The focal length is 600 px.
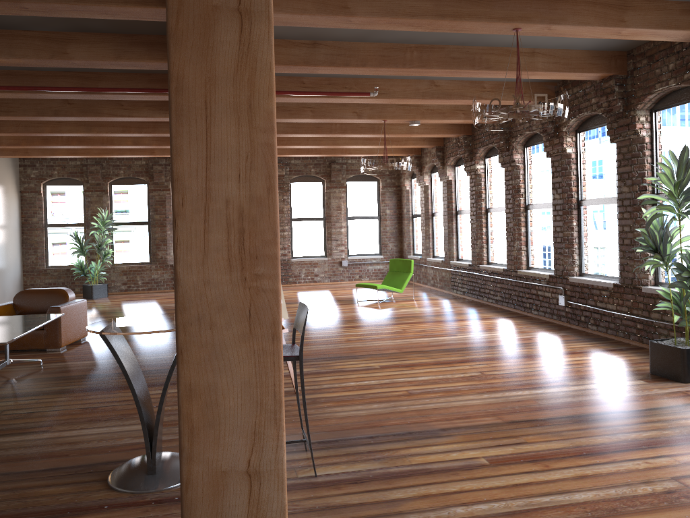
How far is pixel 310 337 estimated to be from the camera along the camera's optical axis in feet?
26.2

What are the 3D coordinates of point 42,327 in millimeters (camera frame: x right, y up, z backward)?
(-3793, -1205, -7492)

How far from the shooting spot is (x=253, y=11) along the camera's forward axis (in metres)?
1.67

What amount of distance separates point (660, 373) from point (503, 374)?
1397mm

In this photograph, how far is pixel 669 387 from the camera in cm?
514

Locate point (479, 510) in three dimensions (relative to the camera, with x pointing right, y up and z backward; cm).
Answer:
(68, -142, -302)

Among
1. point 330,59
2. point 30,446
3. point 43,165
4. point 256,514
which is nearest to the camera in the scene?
point 256,514

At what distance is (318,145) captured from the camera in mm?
12090

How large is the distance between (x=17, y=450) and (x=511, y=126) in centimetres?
475

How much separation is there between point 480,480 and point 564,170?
5.89 meters

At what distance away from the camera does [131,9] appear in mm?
4442

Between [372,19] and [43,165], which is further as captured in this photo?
[43,165]

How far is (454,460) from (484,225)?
25.6 feet

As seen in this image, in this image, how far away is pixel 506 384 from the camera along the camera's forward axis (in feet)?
17.6

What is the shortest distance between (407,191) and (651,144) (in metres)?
8.90

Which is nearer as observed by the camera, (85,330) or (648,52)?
(648,52)

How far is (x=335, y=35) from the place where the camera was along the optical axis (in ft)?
19.7

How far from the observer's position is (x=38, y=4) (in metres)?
4.30

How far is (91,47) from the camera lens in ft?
18.8

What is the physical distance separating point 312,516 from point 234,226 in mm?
1992

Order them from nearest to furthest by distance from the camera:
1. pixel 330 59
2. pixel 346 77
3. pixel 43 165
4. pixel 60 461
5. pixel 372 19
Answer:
pixel 60 461, pixel 372 19, pixel 330 59, pixel 346 77, pixel 43 165

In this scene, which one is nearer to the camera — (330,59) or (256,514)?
(256,514)

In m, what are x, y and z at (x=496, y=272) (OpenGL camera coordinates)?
(2.64, -0.71, -10.44)
